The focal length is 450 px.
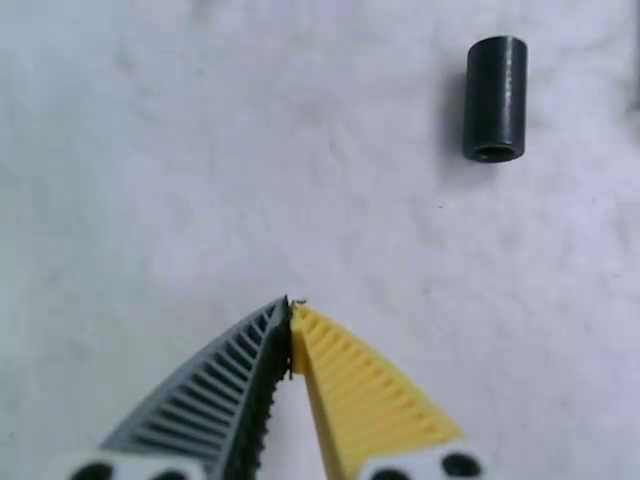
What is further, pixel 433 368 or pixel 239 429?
pixel 433 368

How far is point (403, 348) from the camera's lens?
13.8 centimetres

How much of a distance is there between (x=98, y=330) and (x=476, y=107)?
13.5 centimetres

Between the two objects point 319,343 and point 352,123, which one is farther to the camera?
point 352,123

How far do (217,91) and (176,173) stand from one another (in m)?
0.031

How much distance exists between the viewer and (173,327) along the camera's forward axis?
14.2 centimetres

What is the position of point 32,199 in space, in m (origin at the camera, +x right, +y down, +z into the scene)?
(-0.096, -0.014, 0.150)

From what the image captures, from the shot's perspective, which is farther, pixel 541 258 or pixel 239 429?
pixel 541 258

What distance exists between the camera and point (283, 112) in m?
0.151

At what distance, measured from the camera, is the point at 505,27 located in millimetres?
151

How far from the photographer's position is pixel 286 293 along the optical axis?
14.2 cm

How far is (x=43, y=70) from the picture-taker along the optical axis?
6.16 inches

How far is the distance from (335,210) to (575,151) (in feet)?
0.257

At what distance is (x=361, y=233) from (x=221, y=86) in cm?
6.9

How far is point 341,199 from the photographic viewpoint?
146mm

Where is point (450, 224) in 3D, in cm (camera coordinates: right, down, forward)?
(4.1, -0.5, 14.3)

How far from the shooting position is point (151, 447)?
7.8 centimetres
